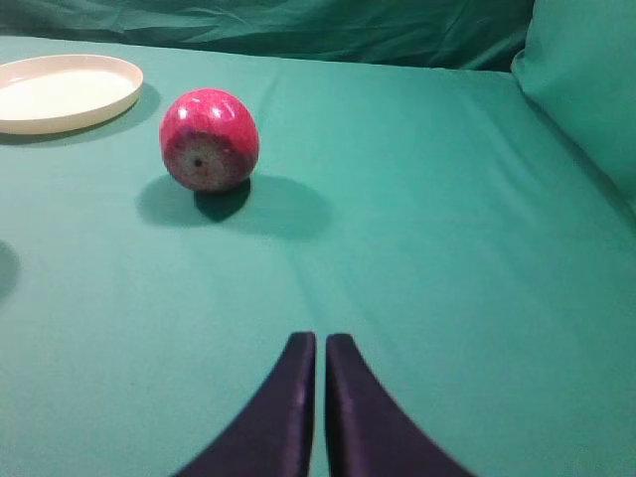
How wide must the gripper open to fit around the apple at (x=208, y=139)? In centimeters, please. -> Just about 7.5 cm.
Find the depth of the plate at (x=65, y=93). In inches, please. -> 21.8 in, roughly.
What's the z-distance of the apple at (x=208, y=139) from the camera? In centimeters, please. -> Estimated at 36.2 cm.
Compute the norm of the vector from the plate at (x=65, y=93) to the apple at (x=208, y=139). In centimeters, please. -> Roughly 29.0 cm.
